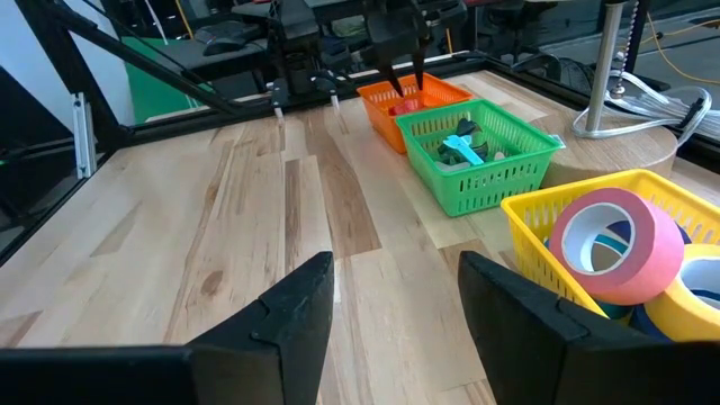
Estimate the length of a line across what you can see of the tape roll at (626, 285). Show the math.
Physical size ≈ 6.4 cm
Edges: (575, 201), (663, 289)
Size in the image = sqrt((663 - 575)^2 + (289 - 201)^2) = 124 px
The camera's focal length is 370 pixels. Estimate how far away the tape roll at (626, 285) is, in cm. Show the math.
Depth = focal length * physical size / size in the image = 370 * 6.4 / 124 = 19.1 cm
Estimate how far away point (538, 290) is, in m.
0.08
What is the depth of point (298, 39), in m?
0.61
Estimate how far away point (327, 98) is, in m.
0.69
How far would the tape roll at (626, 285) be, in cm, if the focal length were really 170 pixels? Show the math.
Depth = focal length * physical size / size in the image = 170 * 6.4 / 124 = 8.8 cm
